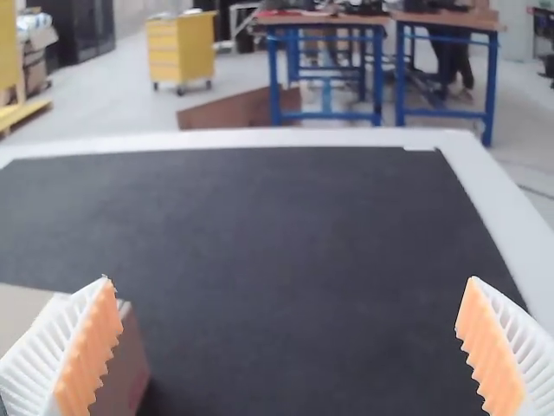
### As seen in the photo, which lies farther from the camera: the spot at pixel (349,352) or the box at pixel (131,368)? Answer in a sentence.
Out of the spot at pixel (349,352) and the box at pixel (131,368), the one further from the camera is the spot at pixel (349,352).

### Need depth of the spot at pixel (133,267) from the camera. In cm, please. Roughly is fine. Answer in a sentence.
The spot at pixel (133,267) has a depth from the camera of 58 cm.

### hey which is further back, the spot at pixel (284,287) or the spot at pixel (169,142)
Answer in a sentence.
Of the spot at pixel (284,287) and the spot at pixel (169,142), the one with the larger depth is the spot at pixel (169,142).

### Quick one: depth of the spot at pixel (273,25)? In cm, please. Roughly is fine. Answer in a sentence.
The distance from the camera to the spot at pixel (273,25) comes out to 254 cm.

### What's the camera depth reading for the spot at pixel (300,360)? In cm, please. Roughly is fine. Answer in a sentence.
By my estimate, the spot at pixel (300,360) is 43 cm from the camera.

### What's the z-distance of the spot at pixel (136,277) from the camera? In cm, please. Roughly is fine. Answer in a sentence.
The distance from the camera to the spot at pixel (136,277) is 56 cm.

